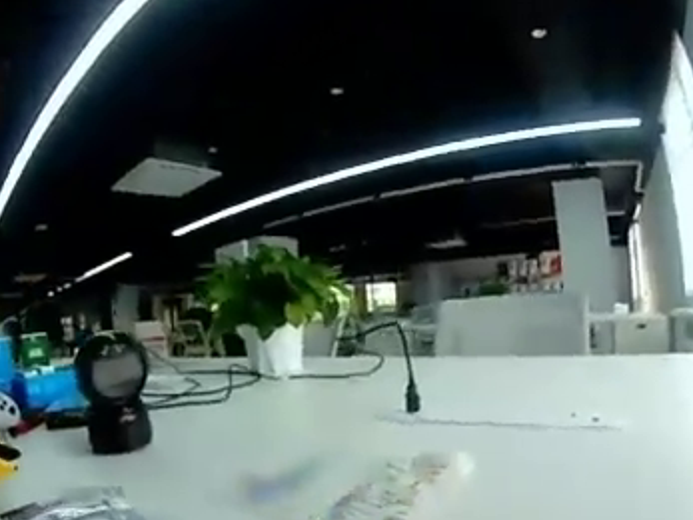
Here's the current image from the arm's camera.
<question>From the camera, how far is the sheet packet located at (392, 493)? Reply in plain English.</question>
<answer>The image puts the sheet packet located at (392, 493) at a depth of 0.261 metres.</answer>
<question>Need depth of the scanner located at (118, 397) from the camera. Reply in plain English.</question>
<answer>In camera coordinates, the scanner located at (118, 397) has a depth of 0.411 metres.</answer>
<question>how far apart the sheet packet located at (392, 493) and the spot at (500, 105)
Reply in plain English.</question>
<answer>The spot at (500, 105) lies at a distance from the sheet packet located at (392, 493) of about 3.839 metres.</answer>
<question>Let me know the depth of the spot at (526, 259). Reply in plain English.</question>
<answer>The z-distance from the camera to the spot at (526, 259) is 4.779 metres.</answer>
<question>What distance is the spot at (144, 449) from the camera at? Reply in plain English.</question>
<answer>The depth at the spot at (144, 449) is 0.408 metres.</answer>
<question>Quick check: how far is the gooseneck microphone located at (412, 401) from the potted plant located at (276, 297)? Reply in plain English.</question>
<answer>A string stretched from the gooseneck microphone located at (412, 401) to the potted plant located at (276, 297) would measure 0.507 metres.</answer>
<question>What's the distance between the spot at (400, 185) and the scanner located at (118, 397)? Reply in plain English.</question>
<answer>The distance separating the spot at (400, 185) and the scanner located at (118, 397) is roughly 4.734 metres.</answer>
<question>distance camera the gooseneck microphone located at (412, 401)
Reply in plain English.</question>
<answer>Seen from the camera, the gooseneck microphone located at (412, 401) lies at a depth of 0.501 metres.</answer>
